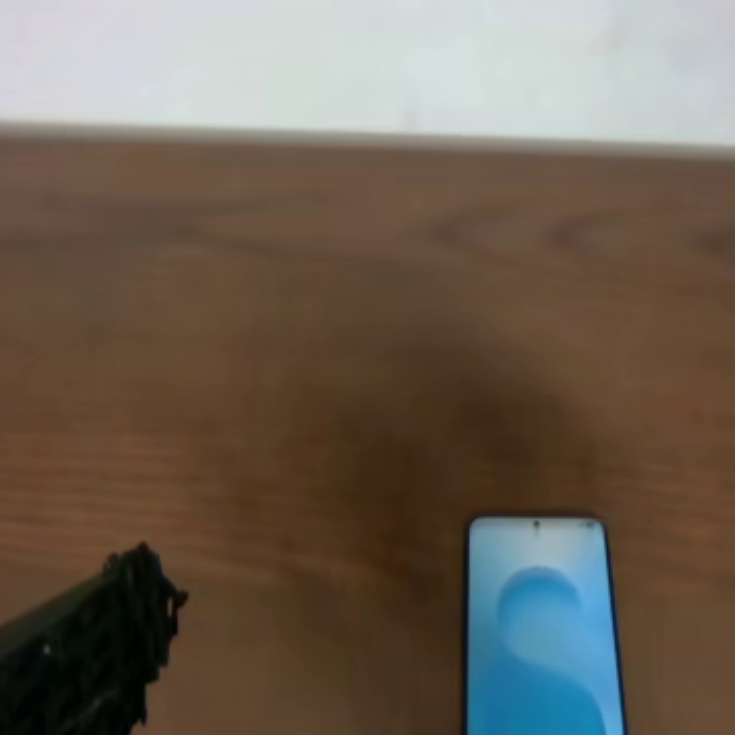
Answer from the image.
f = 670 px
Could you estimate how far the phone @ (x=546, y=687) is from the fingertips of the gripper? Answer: Around 0.248 metres to the phone @ (x=546, y=687).
